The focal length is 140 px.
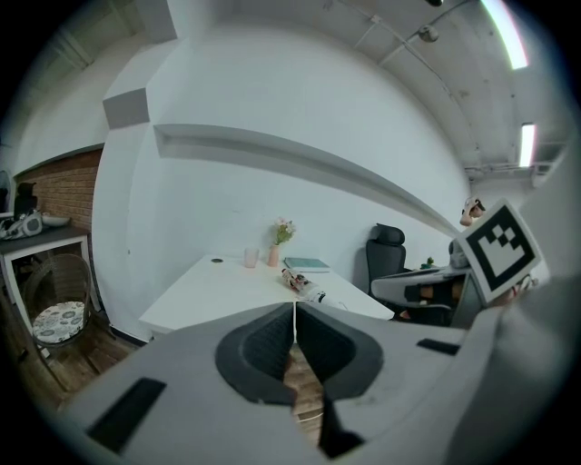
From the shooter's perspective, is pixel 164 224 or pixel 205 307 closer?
pixel 205 307

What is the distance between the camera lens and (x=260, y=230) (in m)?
0.861

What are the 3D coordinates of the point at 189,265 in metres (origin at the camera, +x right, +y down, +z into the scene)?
(-0.666, 0.218, 0.761)

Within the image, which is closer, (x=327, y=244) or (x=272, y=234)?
(x=272, y=234)

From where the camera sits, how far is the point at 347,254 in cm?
105.6

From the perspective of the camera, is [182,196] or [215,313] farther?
[182,196]

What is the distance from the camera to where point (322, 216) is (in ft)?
3.153

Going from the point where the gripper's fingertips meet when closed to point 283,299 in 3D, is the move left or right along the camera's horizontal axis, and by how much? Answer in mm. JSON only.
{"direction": "left", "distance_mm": 36}

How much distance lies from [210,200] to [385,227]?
133.7cm

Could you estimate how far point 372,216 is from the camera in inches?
42.83

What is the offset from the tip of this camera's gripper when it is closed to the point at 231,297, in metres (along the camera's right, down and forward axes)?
(-0.215, 0.170, 0.312)

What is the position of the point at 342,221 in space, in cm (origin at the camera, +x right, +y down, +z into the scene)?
(39.2, -8.6, 100.9)

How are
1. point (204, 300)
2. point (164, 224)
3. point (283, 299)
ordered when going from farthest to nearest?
1. point (164, 224)
2. point (283, 299)
3. point (204, 300)

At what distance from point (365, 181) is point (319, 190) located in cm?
45.7

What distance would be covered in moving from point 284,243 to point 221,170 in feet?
2.042

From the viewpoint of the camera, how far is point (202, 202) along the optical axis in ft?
2.457

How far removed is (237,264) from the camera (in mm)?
720

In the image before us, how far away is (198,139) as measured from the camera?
687 mm

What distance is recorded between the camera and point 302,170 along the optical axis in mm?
887

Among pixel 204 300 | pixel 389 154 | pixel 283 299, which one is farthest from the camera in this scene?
pixel 389 154

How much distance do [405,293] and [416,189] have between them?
152.4cm

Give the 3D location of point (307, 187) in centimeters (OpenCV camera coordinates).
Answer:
(10.9, -30.8, 90.9)

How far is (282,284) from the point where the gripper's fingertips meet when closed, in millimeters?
514

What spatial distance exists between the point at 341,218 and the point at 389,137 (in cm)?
86.1

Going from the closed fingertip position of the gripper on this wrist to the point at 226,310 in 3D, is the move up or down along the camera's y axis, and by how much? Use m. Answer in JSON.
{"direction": "down", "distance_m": 0.178}

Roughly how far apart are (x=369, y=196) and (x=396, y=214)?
1.416 feet

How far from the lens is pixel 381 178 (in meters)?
0.916
